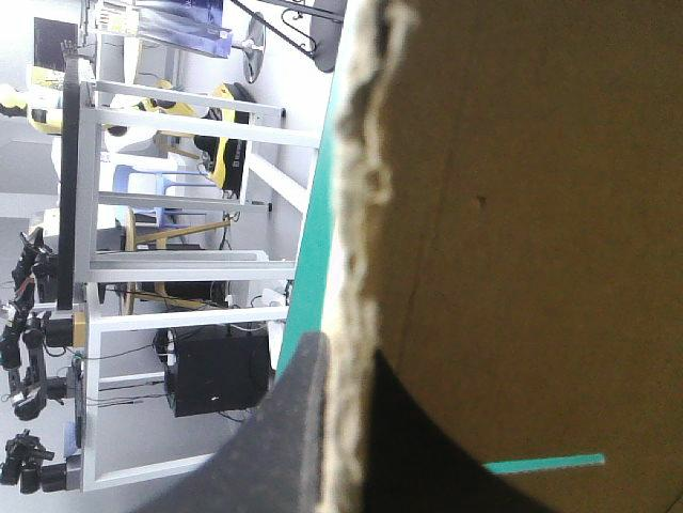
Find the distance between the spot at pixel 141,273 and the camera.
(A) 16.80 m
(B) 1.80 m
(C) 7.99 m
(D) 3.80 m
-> (B)
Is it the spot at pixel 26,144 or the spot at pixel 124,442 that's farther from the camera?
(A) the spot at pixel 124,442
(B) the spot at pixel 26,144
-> (B)
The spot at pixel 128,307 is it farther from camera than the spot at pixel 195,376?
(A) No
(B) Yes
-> (B)
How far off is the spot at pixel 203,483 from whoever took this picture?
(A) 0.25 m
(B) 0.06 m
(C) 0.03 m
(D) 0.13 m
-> (B)
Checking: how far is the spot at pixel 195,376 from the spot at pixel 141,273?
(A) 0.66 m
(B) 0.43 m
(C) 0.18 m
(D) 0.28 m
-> (A)
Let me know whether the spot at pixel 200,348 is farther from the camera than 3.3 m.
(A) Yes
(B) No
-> (B)
